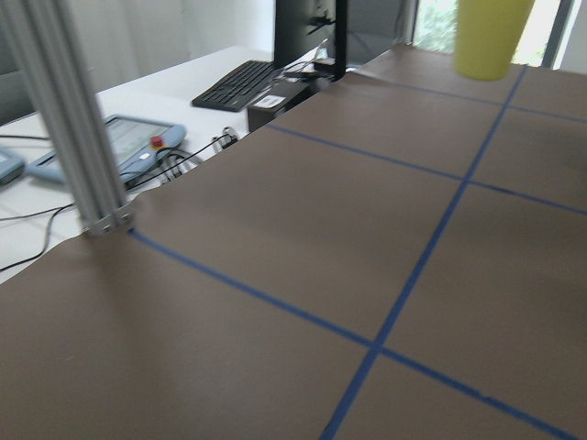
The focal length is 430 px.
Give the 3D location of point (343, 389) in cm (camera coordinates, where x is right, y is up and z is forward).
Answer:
(4.6, -15.5, 39.3)

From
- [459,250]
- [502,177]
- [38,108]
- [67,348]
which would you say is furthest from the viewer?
[502,177]

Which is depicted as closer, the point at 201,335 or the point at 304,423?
the point at 304,423

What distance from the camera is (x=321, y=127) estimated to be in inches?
33.55

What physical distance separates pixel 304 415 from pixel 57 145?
0.39 meters

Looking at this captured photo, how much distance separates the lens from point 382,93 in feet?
3.33

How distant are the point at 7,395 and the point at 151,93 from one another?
1060mm

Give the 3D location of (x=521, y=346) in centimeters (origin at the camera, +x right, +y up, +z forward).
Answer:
(23.4, -12.8, 43.6)

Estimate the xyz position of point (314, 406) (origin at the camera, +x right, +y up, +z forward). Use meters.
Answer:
(0.018, -0.165, 0.379)

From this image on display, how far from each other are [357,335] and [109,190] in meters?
0.36

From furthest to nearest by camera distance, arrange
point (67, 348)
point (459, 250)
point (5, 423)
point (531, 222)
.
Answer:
point (531, 222) > point (459, 250) > point (67, 348) > point (5, 423)

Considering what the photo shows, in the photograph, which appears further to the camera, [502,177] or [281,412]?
[502,177]

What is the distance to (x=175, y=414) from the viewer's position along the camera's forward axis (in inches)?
14.56

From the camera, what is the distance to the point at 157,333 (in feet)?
1.44

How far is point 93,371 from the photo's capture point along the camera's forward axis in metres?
0.40

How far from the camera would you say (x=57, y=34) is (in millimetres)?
425

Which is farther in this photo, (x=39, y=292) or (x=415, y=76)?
(x=415, y=76)

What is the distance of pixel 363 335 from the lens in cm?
44.4

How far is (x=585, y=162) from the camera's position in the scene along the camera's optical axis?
2.485ft

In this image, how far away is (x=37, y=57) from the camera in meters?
0.42

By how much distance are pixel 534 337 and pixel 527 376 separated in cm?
5.4

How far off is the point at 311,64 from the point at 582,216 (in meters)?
1.03

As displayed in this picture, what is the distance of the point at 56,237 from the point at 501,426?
0.70 meters
